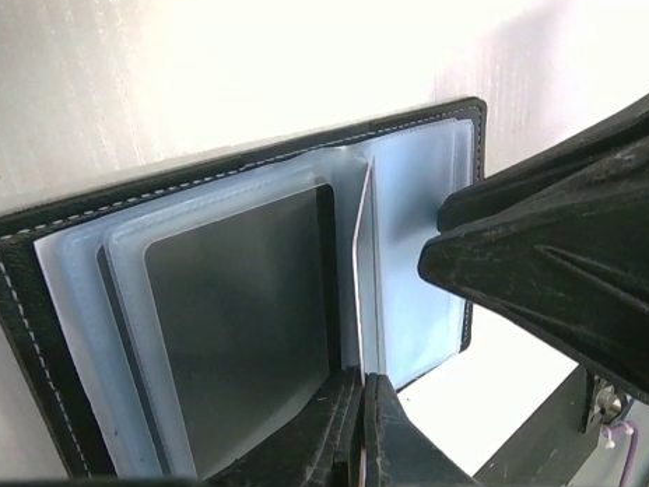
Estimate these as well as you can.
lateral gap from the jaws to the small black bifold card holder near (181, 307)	left 4.1cm
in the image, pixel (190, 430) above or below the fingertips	below
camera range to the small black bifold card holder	12.4cm
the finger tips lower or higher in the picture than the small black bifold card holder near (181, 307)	lower
